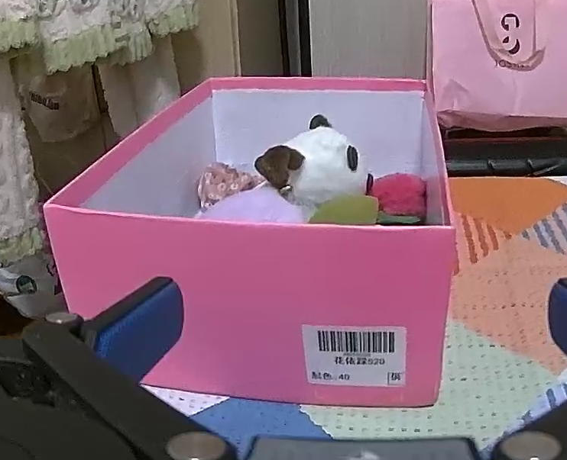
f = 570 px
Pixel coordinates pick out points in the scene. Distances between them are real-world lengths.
The distance from the spot at (152, 226) to the spot at (66, 126) is 120.8cm.
The distance separating the spot at (381, 56) and the spot at (186, 181) is roughly 75.9cm.
The spot at (513, 442) sits 6.1cm from the camera.
Seen from the camera, the spot at (152, 226) lies at a depth of 26.3cm.
The scene depth at the spot at (66, 126) is 134.2cm.
The spot at (537, 26) is at a depth of 95.1cm.
Relative to the camera, the spot at (186, 181) sits at a depth of 47.7cm.
